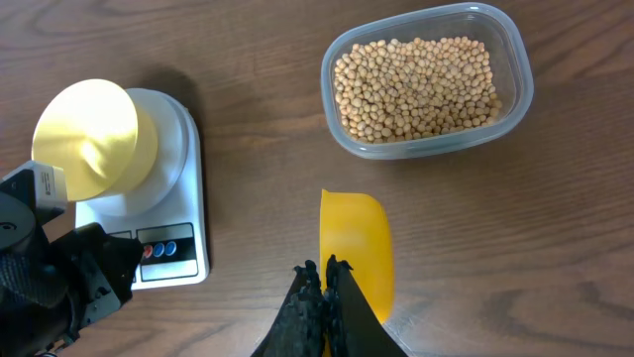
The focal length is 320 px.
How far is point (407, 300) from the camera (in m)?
0.297
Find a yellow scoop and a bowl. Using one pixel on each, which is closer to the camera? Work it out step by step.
Yellow scoop: at (95, 132), depth ~ 33.9 cm
Bowl: at (474, 20), depth ~ 26.7 cm
Depths: 26.7 < 33.9
Closer to the camera: bowl
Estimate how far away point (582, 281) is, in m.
0.272
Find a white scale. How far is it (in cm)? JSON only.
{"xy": [155, 214], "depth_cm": 33.9}
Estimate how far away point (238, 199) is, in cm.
34.7
